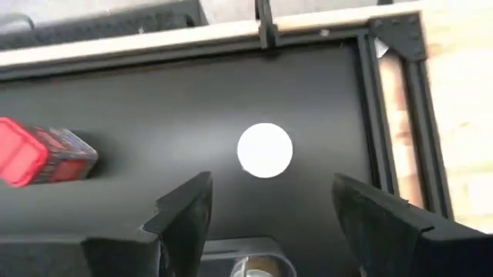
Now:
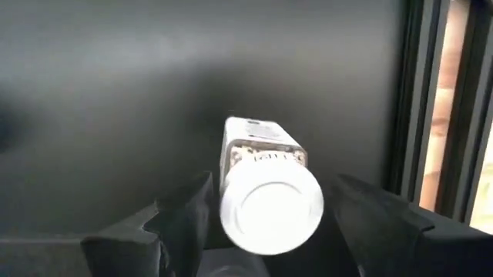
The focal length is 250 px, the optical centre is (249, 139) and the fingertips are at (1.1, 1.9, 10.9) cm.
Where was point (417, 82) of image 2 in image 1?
[372, 115]
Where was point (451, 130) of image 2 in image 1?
[414, 140]
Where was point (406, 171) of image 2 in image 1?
[382, 179]
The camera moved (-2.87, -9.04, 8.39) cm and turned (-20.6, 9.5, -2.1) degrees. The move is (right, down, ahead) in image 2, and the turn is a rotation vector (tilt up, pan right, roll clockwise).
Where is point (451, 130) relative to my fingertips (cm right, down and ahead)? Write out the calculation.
Match in image 1: (414, 140)
Lens distortion: small
Without the rotation = (414, 140) rotated by (20.6, -9.5, 2.1) degrees = (369, 56)
Disparity in x = 369 - 451 = -82 px
Pixels from centre = 369 - 249 = 120 px
Depth = (focal length * move right - pixels from centre * move ahead) / disparity = (250 * (-2.87) - 120 * 8.39) / (-82) = (-717.5 - 1006.8) / (-82) = -1724.3 / (-82) = 21.0 cm
Right of the camera: about 17.2 cm
Down from the camera: about -0.8 cm
From the fingertips = (right, down, depth) - fingertips = (17.2, -0.8, 21.0) - (1.1, 1.9, 10.9) = (16.1, -2.7, 10.1) cm
Between the fingers? no
